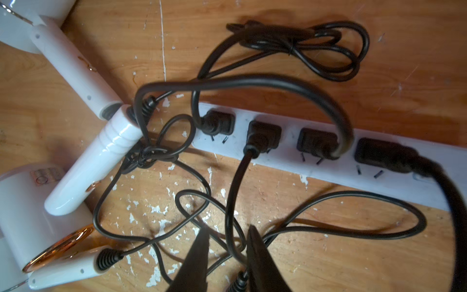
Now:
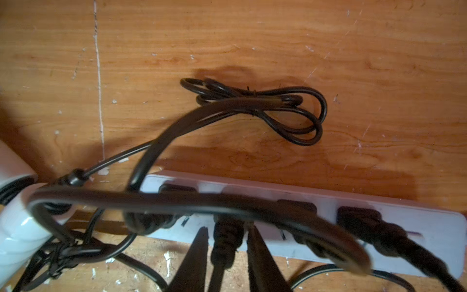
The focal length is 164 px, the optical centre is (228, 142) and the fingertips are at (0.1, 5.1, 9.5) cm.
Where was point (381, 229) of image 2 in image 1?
[393, 149]
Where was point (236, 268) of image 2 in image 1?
[261, 186]
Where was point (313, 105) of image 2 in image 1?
[354, 44]
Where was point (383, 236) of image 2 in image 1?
[393, 154]
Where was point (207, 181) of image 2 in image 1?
[243, 110]
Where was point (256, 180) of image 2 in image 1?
[285, 115]
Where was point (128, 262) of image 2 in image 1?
[183, 167]
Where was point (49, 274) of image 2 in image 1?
[137, 163]
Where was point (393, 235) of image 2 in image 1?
[405, 155]
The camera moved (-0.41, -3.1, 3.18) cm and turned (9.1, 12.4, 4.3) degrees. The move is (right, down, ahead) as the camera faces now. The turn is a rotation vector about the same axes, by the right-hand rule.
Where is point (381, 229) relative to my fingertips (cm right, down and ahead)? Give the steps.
Match in image 1: (393, 149)
Lens distortion: small, but non-square pixels can throw off triangulation
Depth ≈ 9.7 cm
Right of the camera ≈ 9.1 cm
Down from the camera ≈ 4.8 cm
Offset = (right, down, depth) - fingertips = (9.1, 4.8, 9.7) - (0.1, 5.1, 9.5) = (9.0, -0.3, 0.2) cm
Between the fingers? no
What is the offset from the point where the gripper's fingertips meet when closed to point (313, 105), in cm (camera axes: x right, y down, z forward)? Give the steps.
Match in image 1: (354, 44)
Lens distortion: small, but non-square pixels can throw off triangulation
Depth ≈ 14.8 cm
Right of the camera ≈ 7.7 cm
Down from the camera ≈ -3.1 cm
Offset = (right, down, depth) - fingertips = (7.7, -3.1, 14.8) - (0.1, 5.1, 9.5) = (7.6, -8.2, 5.3) cm
Between the fingers? no
